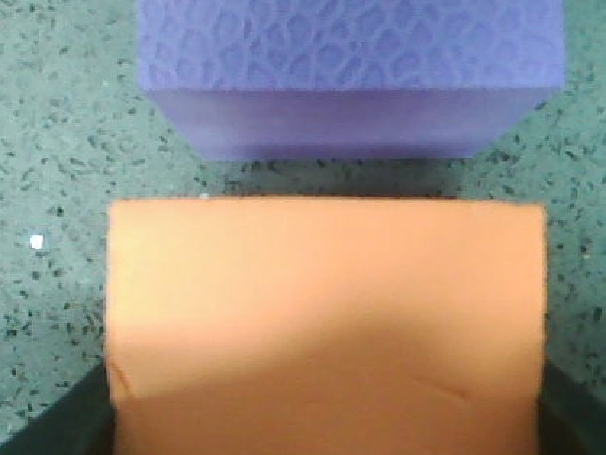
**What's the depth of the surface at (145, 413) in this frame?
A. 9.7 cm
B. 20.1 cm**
A

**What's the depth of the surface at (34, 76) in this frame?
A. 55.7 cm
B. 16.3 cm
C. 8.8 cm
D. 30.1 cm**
B

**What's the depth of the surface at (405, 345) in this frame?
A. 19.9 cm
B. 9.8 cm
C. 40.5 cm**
B

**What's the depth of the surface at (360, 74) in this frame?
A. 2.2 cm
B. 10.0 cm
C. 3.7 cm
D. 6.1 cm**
B

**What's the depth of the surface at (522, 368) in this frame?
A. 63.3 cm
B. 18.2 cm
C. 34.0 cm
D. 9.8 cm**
D

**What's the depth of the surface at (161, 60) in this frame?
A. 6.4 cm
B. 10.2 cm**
B

